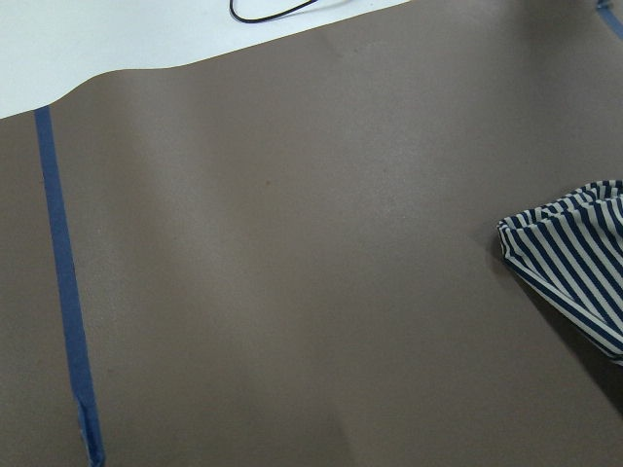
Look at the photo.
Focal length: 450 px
camera depth of the spot at pixel (49, 305): 23.9cm
the spot at pixel (178, 385) to the spot at pixel (538, 243) straight line: 19.8cm
the spot at pixel (49, 305) to the spot at pixel (112, 104) dist: 14.1cm
real distance the spot at pixel (138, 354) to the spot at pixel (236, 111): 16.4cm
shallower of the spot at pixel (112, 104) and the spot at pixel (178, 385): the spot at pixel (178, 385)
distance from camera to the spot at pixel (236, 111): 29.9cm
the spot at pixel (538, 243) depth: 24.0cm
lens-to-spot at pixel (138, 354) distance: 22.6cm
